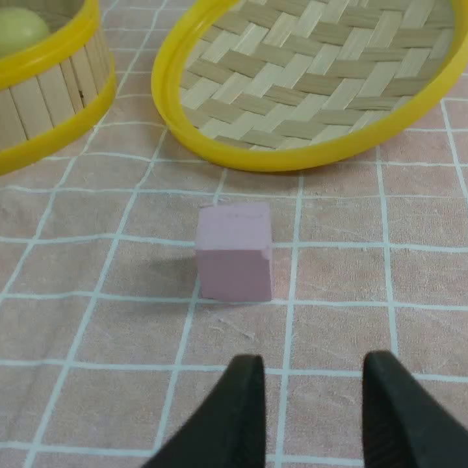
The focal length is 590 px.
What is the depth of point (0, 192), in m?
0.367
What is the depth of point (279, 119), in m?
0.401
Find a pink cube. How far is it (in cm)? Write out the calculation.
Location: (233, 241)
Edge pixels: (234, 204), (234, 301)
Span in the image = 301 - 204 = 97 px
True span ≈ 4.8 cm
Distance from the camera = focal length * true span / span in the image = 590 * 4.8 / 97 = 29.2 cm
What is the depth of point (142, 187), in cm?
36.6
